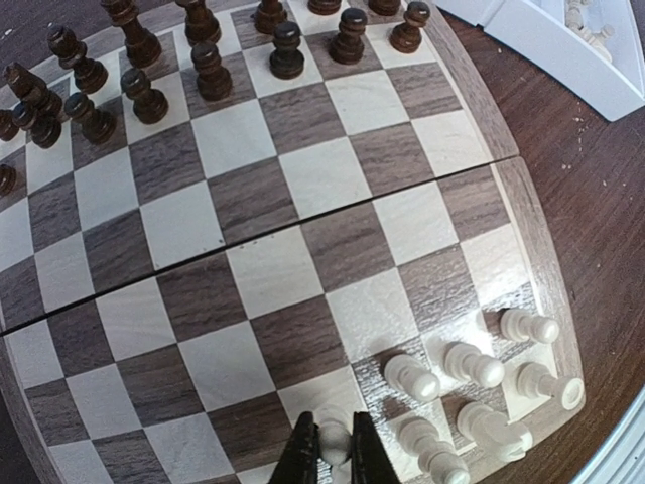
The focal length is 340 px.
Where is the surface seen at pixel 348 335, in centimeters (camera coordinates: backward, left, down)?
(-12.9, -0.6, 3.2)

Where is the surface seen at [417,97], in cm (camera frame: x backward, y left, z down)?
(-14.5, -4.0, -7.2)

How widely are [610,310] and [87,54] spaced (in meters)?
0.35

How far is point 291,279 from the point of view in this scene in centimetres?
12.8

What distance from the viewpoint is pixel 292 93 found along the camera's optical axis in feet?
0.45

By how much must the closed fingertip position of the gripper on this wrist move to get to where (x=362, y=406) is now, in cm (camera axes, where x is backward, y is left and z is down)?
(-3.3, -1.1, 0.9)

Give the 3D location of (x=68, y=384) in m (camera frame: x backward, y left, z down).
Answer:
(-0.110, 0.116, 0.059)

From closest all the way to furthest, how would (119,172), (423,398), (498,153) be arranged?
1. (423,398)
2. (119,172)
3. (498,153)

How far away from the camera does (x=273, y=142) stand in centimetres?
13.4

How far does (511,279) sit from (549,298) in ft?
0.09

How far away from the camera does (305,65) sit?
14.0 cm

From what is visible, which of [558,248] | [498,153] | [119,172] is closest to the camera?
[119,172]

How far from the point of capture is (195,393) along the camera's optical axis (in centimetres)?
11.9

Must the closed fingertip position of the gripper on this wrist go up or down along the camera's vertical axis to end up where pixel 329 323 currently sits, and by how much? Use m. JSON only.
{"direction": "up", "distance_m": 0.026}

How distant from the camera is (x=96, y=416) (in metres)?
0.11

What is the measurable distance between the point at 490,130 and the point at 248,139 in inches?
4.49

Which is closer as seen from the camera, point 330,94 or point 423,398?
point 423,398

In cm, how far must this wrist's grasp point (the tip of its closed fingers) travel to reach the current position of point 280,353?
4.0

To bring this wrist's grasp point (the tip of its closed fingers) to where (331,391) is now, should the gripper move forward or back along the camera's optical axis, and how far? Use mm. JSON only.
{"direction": "forward", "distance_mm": 32}

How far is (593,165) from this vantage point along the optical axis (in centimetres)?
18.7

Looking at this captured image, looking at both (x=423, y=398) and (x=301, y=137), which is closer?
(x=423, y=398)

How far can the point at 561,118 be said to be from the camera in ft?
0.61

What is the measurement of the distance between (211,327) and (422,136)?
12.0 cm

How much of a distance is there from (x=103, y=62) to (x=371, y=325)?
0.18 meters

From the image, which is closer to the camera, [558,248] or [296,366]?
[296,366]

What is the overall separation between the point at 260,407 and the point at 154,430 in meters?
0.05

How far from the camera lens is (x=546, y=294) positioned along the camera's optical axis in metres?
0.14
